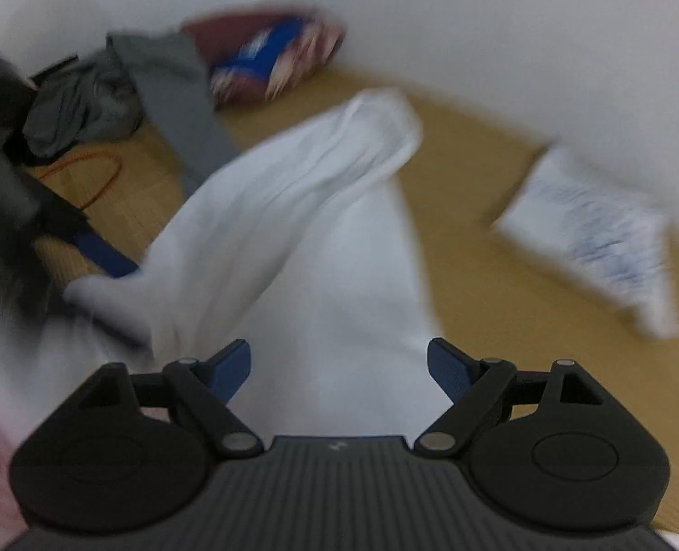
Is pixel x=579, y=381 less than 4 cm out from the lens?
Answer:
No
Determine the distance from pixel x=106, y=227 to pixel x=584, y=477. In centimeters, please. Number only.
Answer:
46
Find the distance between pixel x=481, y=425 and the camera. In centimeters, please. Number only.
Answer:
6
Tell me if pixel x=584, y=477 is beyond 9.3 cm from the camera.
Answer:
No
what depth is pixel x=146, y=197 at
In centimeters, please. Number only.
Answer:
39
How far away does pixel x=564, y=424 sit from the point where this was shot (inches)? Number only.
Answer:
2
